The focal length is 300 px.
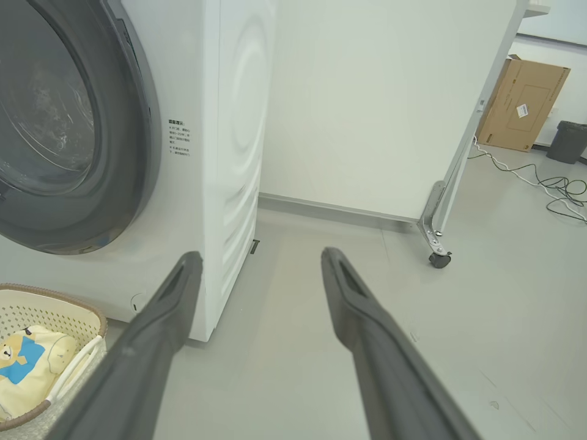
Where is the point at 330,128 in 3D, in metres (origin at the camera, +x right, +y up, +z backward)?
(0.121, 0.299, -1.012)

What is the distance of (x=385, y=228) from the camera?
1209 mm

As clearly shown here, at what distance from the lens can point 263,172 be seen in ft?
3.624

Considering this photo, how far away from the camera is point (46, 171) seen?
0.499 m

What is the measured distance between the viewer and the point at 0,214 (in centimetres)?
47.0

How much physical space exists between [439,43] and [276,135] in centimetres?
53.2

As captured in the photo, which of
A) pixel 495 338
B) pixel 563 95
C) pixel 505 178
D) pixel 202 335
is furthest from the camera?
pixel 563 95

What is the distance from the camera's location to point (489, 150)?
2.516 m

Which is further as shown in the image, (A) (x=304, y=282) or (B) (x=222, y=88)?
(A) (x=304, y=282)

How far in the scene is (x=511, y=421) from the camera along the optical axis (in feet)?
2.007

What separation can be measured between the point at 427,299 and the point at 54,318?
902mm

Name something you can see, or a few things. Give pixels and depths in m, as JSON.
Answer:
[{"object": "cardboard box", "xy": [524, 107], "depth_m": 2.575}, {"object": "caster", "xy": [439, 260], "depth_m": 1.014}, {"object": "bin", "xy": [573, 140], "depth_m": 2.565}]

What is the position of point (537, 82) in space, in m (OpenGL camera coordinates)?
(1.903, 1.076, -2.491)

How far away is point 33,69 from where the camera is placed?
41.1 centimetres

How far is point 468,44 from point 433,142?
27.9 centimetres

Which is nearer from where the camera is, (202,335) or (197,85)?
(197,85)

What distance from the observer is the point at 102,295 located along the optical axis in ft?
1.924

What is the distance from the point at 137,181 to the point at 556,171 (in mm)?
2824
